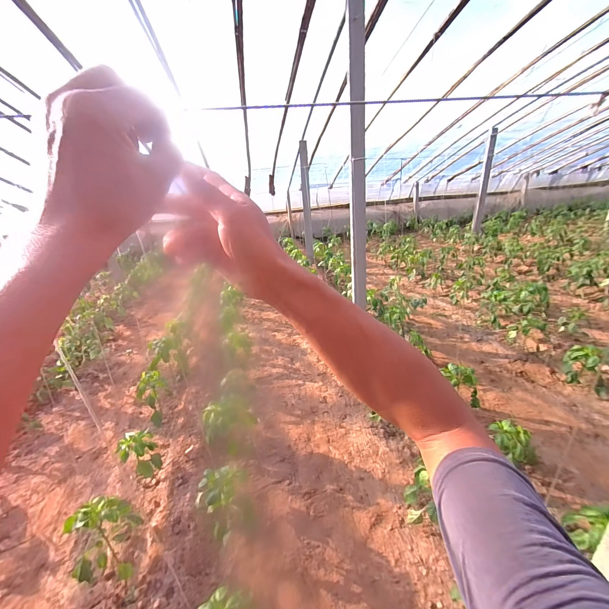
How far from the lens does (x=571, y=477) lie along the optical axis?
5.234 ft

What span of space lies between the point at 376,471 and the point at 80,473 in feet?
6.33

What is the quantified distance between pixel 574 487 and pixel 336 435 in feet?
4.37

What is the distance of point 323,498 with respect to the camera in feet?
5.46

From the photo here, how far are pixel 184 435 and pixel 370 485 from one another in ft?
4.28

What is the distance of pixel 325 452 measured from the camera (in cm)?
195.8

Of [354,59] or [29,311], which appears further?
[354,59]

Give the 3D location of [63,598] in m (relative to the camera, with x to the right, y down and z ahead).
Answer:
(-1.111, 1.354, 1.338)

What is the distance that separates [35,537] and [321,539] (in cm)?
156.7

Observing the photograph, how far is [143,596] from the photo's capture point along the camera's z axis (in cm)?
130.4

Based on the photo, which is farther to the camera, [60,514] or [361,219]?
[361,219]

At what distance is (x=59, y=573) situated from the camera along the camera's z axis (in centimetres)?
142.8

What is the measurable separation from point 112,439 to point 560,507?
2837 millimetres

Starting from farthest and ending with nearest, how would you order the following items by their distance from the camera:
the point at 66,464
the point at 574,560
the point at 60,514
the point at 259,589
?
the point at 66,464 > the point at 60,514 > the point at 259,589 > the point at 574,560

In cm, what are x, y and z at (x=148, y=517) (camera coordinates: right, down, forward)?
(-87.5, 119.4, 162.8)

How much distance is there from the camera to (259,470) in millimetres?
1838

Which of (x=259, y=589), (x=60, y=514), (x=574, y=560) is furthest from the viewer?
(x=60, y=514)

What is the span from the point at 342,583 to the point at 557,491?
124.0 cm

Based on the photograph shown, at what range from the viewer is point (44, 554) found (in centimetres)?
151.8

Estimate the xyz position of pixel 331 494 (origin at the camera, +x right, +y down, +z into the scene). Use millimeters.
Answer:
(160, 1105, 1691)

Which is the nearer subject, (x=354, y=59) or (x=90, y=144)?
(x=90, y=144)

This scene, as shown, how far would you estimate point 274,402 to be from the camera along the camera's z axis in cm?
242.1

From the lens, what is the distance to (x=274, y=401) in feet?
7.96
